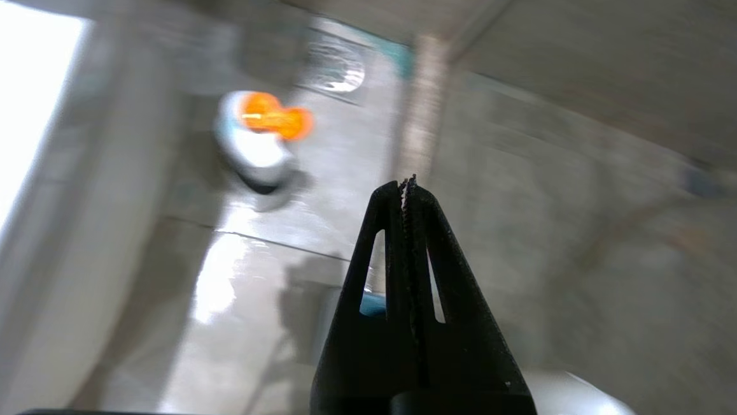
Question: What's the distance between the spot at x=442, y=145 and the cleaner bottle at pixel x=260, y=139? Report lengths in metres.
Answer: Approximately 0.363 m

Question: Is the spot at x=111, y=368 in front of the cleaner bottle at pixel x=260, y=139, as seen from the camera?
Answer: No

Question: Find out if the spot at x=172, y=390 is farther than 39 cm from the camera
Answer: Yes

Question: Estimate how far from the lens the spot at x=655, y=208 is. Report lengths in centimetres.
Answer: Approximately 76.0 cm

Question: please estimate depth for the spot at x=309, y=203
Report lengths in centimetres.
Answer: Approximately 60.7 cm

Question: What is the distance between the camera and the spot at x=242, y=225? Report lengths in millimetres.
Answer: Approximately 577 mm

